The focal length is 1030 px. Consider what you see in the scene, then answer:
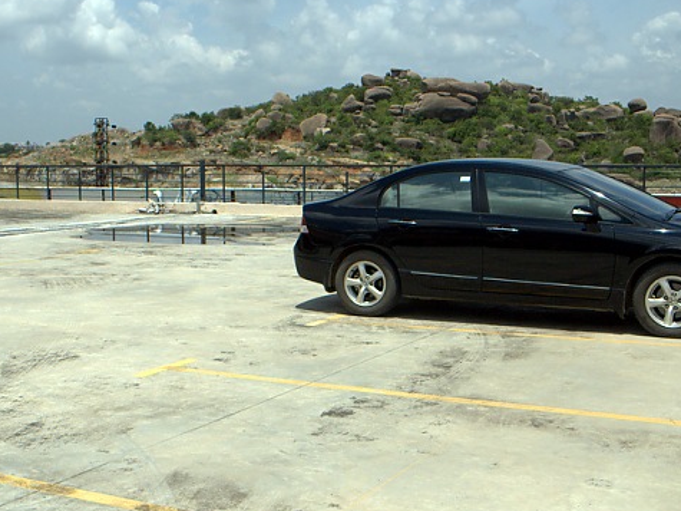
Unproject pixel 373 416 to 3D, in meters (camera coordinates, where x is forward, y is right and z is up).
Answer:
(6.93, 0.22, -1.08)

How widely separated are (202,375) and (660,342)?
4.28 meters

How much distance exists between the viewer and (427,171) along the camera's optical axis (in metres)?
10.9

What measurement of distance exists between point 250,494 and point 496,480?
1.34m

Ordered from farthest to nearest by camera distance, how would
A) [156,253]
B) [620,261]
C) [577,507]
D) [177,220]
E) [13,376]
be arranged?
[177,220], [156,253], [620,261], [13,376], [577,507]

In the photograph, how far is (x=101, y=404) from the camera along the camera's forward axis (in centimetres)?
719

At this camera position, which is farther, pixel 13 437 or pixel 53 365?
pixel 53 365

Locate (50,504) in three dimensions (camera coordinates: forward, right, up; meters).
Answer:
(5.13, -1.46, -1.26)

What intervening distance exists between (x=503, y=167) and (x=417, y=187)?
0.95m

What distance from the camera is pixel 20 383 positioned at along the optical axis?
7.79m

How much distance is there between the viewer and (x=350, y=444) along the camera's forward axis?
6.29 m

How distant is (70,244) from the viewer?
18.8 m

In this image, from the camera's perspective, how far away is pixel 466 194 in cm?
1065

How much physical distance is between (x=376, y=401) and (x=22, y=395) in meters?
2.59

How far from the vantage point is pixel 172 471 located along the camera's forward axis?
5679 millimetres

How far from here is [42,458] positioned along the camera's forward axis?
5.89 meters

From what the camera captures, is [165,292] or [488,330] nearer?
[488,330]

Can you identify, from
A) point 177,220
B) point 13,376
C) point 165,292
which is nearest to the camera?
point 13,376

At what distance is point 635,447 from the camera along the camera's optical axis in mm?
6304

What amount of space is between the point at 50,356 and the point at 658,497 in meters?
5.36

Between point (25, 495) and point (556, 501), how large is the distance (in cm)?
273

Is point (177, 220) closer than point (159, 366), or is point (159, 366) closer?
point (159, 366)

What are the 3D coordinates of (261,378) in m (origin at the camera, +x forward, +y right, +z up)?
(8.08, -0.62, -0.97)
